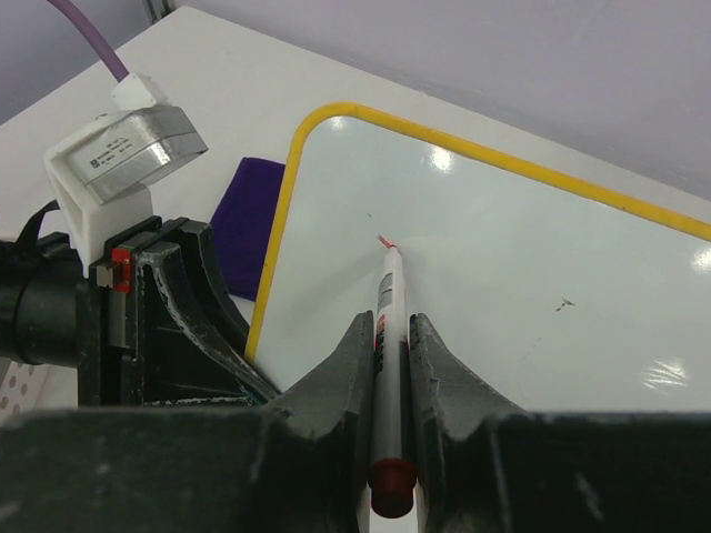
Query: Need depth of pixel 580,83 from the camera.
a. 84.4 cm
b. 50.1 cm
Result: b
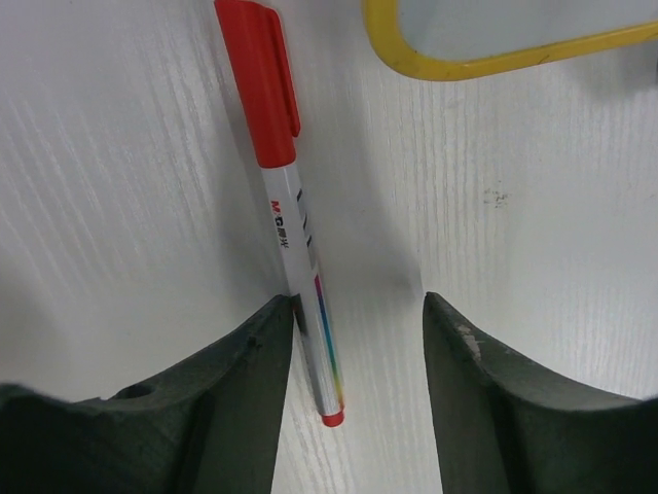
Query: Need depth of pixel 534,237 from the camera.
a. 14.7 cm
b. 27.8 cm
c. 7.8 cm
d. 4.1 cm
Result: a
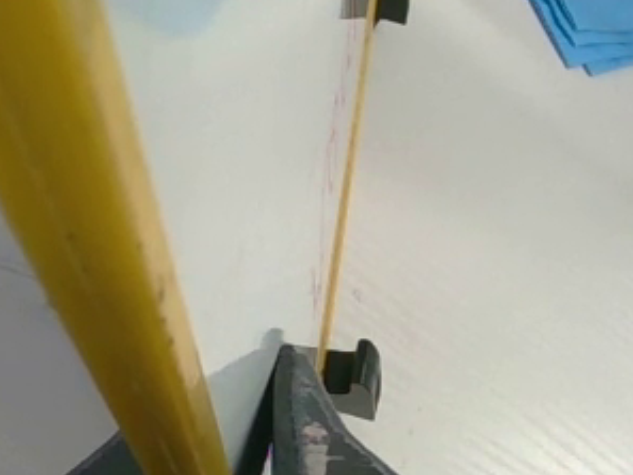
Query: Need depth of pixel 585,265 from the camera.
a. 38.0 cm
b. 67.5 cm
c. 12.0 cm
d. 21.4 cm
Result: a
